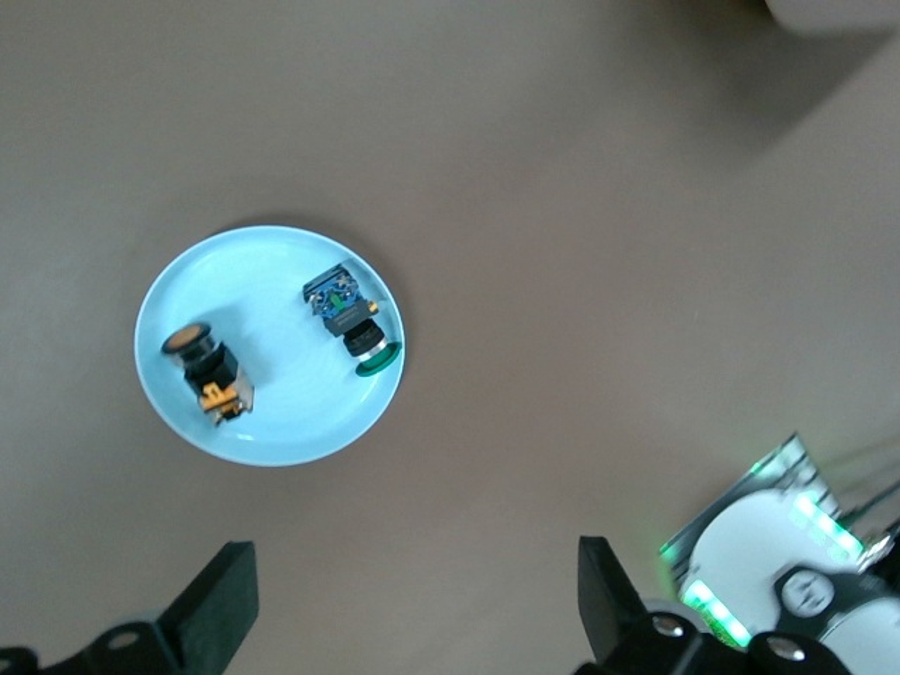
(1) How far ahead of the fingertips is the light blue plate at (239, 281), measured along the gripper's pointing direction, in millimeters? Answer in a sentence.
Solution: Projected onto the approach axis, the distance from the fingertips to the light blue plate at (239, 281) comes to 228 mm.
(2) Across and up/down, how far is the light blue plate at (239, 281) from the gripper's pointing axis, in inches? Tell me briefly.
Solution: It's 5.6 in left and 3.4 in up.
